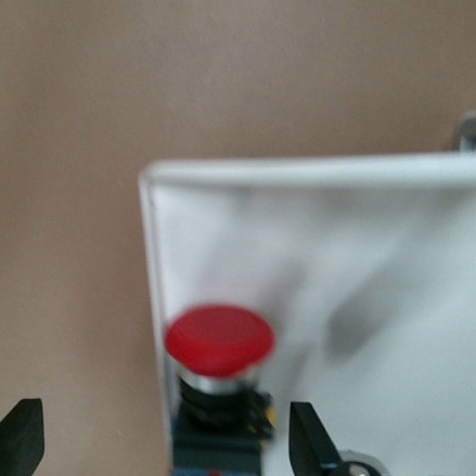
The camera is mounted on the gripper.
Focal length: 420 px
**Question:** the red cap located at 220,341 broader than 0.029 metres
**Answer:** Yes.

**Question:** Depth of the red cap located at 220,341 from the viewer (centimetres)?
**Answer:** 18.2 centimetres.

